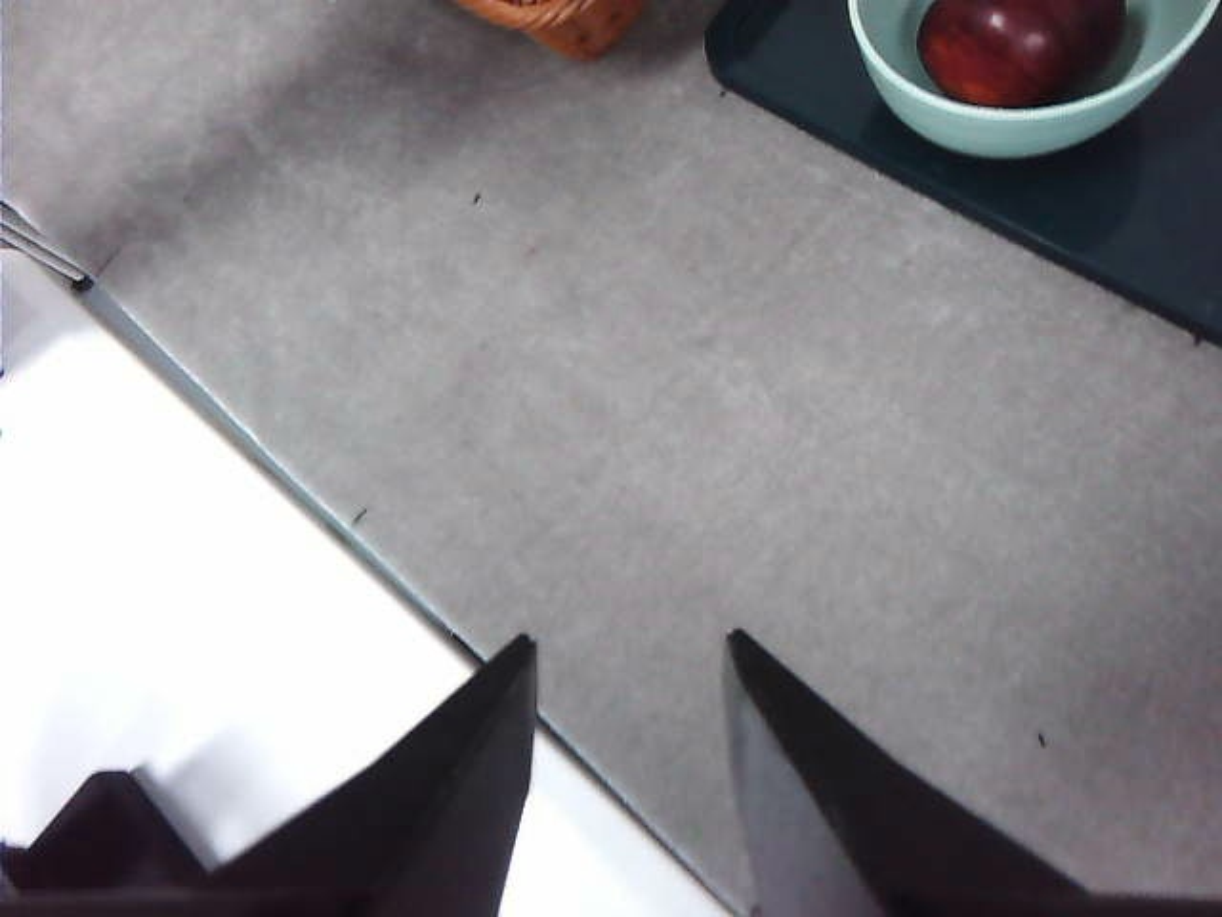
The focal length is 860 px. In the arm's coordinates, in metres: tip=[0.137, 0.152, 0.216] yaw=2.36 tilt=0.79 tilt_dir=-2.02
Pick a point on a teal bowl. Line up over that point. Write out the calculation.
Teal bowl: at (1159, 27)
Going straight down, the gripper lands at: (800, 739)
Gap right in the picture ~ 0.145 m
Gap up in the picture ~ 0.237 m
Picture right, in the arm's axes = (cos(yaw), sin(yaw)) = (cos(2.36), sin(2.36)) = (-0.710, 0.704)
Picture up, in the arm's axes = (-sin(yaw), cos(yaw)) = (-0.704, -0.710)
Move = gap right * picture right + gap up * picture up = 0.145 * (-0.710, 0.704) + 0.237 * (-0.704, -0.710) = (-0.270, -0.066) m
Goal = tip + move = (0.137, 0.152) + (-0.270, -0.066) = (-0.133, 0.086) m
Distance to move = sqrt((-0.270)**2 + (-0.066)**2) = 0.278 m
Lined up to begin with (within 0.02 m)? 0.278 >= 0.02, so no
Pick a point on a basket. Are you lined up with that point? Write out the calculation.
Basket: at (579, 29)
Going straight down, the gripper lands at: (800, 739)
Gap right in the picture ~ -0.073 m
Gap up in the picture ~ 0.295 m
Picture right, in the arm's axes = (cos(yaw), sin(yaw)) = (cos(2.36), sin(2.36)) = (-0.710, 0.704)
Picture up, in the arm's axes = (-sin(yaw), cos(yaw)) = (-0.704, -0.710)
Move = gap right * picture right + gap up * picture up = -0.073 * (-0.710, 0.704) + 0.295 * (-0.704, -0.710) = (-0.156, -0.261) m
Goal = tip + move = (0.137, 0.152) + (-0.156, -0.261) = (-0.019, -0.109) m
Distance to move = sqrt((-0.156)**2 + (-0.261)**2) = 0.304 m
Lined up (within 0.02 m)? 0.304 >= 0.02, so no
